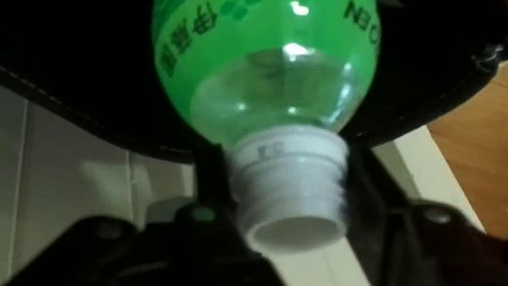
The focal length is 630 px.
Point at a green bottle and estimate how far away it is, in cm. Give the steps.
Position in the image: (265, 0)
Edge pixels: (152, 31), (379, 22)
Size in the image = sqrt((379 - 152)**2 + (31 - 22)**2) = 227 px
Actual size ~ 6.0 cm
Depth = focal length * actual size / size in the image = 630 * 6.0 / 227 = 16.7 cm
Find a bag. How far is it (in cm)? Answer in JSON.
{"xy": [14, 9], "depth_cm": 29.5}
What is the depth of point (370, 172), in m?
0.150
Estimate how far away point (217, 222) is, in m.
0.123
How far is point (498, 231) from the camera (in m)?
1.720
